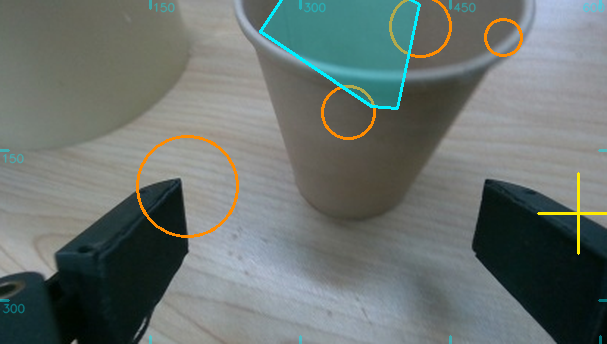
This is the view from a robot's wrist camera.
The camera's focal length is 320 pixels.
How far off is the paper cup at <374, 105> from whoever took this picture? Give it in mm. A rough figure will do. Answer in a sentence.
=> The paper cup at <374, 105> is at a depth of 69 mm.
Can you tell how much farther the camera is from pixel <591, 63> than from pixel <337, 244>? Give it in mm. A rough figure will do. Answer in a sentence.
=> From the viewpoint, pixel <591, 63> is farther than pixel <337, 244> by approximately 47 mm.
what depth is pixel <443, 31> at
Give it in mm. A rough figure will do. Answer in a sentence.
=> Relative to the camera, pixel <443, 31> sits at a depth of 107 mm.
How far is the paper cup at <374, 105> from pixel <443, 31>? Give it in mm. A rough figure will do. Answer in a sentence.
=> The straight-line distance between the paper cup at <374, 105> and pixel <443, 31> is 59 mm.
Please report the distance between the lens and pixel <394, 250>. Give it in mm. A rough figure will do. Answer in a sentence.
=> From the lens, pixel <394, 250> is about 128 mm away.
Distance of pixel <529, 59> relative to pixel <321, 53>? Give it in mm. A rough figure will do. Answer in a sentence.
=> A string stretched from pixel <321, 53> to pixel <529, 59> would measure 137 mm.
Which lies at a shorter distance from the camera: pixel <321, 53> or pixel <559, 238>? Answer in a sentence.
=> Comparing pixel <321, 53> with pixel <559, 238>, the nearer to the camera is pixel <559, 238>.
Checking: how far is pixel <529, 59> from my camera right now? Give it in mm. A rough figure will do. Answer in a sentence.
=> The distance between the camera and pixel <529, 59> comes out to 183 mm.
